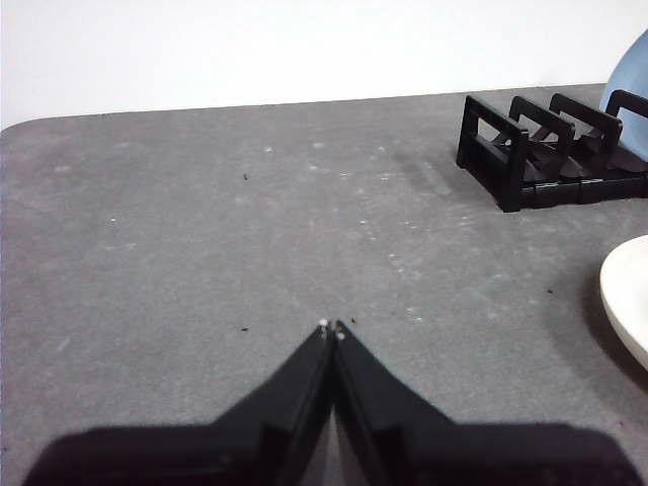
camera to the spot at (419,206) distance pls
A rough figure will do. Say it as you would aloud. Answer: forty-five centimetres
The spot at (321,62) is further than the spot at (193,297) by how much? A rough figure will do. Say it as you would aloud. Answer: thirty-eight centimetres
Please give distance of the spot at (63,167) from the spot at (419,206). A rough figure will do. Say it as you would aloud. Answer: forty centimetres
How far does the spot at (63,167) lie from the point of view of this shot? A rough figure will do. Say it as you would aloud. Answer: fifty-three centimetres
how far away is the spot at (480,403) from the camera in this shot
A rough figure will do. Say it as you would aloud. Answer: twenty-five centimetres
